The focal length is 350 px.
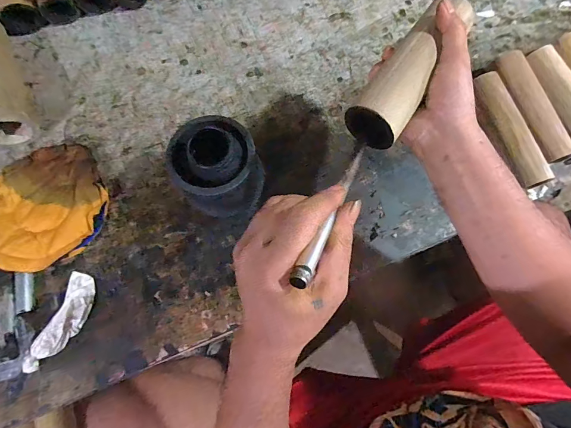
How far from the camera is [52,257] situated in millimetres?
464

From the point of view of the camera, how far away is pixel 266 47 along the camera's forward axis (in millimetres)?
559

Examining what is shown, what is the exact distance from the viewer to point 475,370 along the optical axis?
47.0 cm

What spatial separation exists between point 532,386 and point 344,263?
0.381 meters

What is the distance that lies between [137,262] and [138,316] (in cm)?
6.9

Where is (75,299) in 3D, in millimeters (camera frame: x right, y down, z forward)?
(-261, 105, 453)

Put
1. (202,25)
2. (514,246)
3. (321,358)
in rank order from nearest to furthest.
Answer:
(514,246) → (202,25) → (321,358)

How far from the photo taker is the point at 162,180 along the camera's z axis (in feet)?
1.656

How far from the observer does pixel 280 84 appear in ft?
1.780

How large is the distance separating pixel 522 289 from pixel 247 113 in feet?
1.359

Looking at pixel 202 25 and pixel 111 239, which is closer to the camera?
pixel 111 239

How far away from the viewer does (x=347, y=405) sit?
508 millimetres

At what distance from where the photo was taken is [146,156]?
516 millimetres

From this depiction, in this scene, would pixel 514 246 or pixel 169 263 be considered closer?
pixel 514 246

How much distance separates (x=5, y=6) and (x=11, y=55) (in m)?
0.067

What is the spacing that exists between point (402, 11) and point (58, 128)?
0.588 m

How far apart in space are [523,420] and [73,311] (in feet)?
1.626

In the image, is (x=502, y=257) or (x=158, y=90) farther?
(x=158, y=90)

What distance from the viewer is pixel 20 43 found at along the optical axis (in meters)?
0.555

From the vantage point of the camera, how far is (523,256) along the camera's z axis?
0.301 metres

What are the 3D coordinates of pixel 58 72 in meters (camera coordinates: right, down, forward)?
(-0.358, -0.226, 0.553)

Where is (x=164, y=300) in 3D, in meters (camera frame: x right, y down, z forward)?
(-0.154, 0.109, 0.457)

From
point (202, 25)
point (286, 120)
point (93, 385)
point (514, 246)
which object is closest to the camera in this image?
point (514, 246)
